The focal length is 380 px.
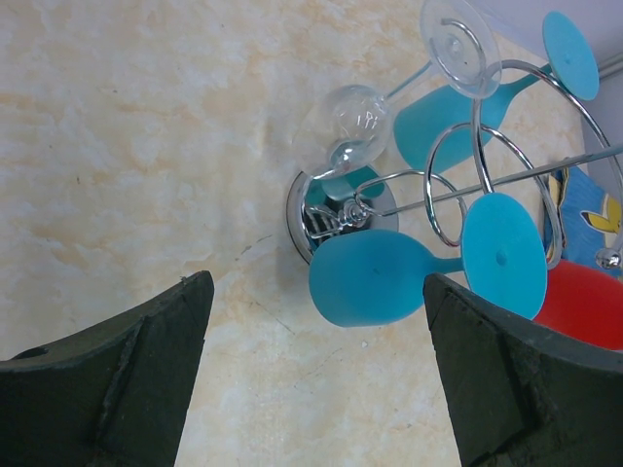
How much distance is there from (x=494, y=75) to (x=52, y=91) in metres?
0.35

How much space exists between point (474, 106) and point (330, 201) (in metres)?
0.22

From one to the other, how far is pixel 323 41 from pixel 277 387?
16.42 inches

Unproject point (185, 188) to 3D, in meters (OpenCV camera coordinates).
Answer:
(-0.127, -0.044, 0.367)

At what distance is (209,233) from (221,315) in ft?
0.27

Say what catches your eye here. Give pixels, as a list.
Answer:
- blue glass (375,277)

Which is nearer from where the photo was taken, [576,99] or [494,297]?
[494,297]

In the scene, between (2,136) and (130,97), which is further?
(130,97)

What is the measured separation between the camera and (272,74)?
1.433ft

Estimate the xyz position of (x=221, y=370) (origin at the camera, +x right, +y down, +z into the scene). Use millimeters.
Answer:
(-89, 128, 357)

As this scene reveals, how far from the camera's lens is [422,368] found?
0.48 metres

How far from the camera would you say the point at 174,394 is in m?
0.11

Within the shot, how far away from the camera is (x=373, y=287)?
10.73 inches

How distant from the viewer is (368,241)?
28.6 centimetres

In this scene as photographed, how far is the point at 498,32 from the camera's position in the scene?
2.297 feet

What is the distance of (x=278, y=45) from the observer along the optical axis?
44.8 centimetres

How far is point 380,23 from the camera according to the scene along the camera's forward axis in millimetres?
542

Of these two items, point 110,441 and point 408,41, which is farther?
point 408,41
